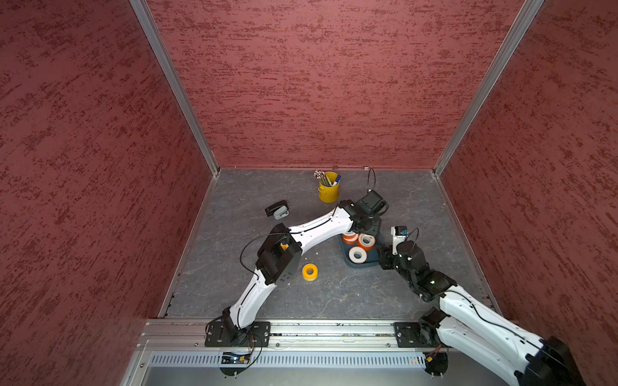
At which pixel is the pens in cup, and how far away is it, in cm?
(320, 174), 97.9 cm
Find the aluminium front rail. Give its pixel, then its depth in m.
(366, 333), 0.768 m
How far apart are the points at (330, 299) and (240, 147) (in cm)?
81.8
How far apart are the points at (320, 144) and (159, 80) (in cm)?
68.1
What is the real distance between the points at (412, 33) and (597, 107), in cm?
53.0
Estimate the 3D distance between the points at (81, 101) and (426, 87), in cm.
108.0
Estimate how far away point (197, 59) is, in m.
0.85
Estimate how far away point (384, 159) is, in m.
1.22
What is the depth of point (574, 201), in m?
0.61
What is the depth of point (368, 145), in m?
1.15
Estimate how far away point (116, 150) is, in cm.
65.2
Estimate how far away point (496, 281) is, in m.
0.87
